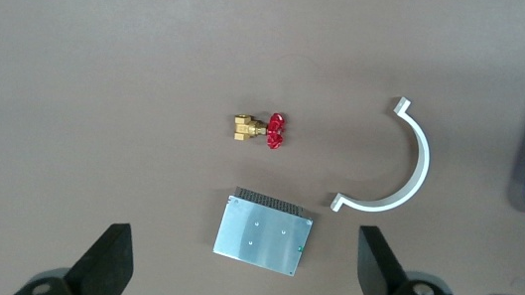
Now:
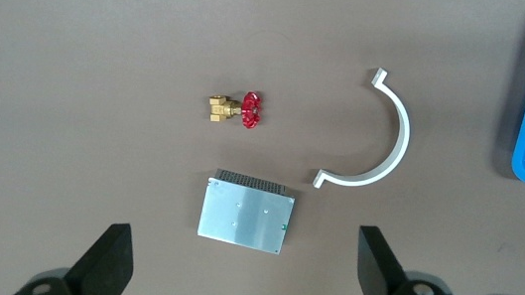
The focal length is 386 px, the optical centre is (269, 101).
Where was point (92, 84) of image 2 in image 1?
[120, 96]
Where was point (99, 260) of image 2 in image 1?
on the gripper
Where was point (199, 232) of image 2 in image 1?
[215, 250]
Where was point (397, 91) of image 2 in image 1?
[419, 121]
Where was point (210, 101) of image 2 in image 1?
[236, 120]
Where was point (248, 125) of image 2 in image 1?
[272, 146]
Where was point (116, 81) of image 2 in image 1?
[143, 95]
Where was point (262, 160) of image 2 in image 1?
[281, 180]
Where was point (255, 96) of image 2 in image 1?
[280, 118]
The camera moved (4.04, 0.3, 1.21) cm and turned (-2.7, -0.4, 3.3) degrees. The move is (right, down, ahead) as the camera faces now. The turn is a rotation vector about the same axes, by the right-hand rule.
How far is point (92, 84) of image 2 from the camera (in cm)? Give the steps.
Match in image 1: (120, 96)
Lens distortion: small
With the camera's turn undone = (120, 96) rotated by (2.7, 0.4, -3.3) degrees = (122, 86)
Parallax in x = 122 - 92 = 30 px
Pixels from centre = 122 - 269 = -147 px
Depth = (focal length × move right - pixels from centre × move ahead) / parallax = (386 × 4.04 - (-147) × 1.21) / 30 = (1559.44 - (-177.87)) / 30 = 1737.31 / 30 = 57.9 cm
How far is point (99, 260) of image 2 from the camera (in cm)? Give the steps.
Match in image 1: it moves with the camera, so can't triangulate
Depth ≈ 12.3 cm
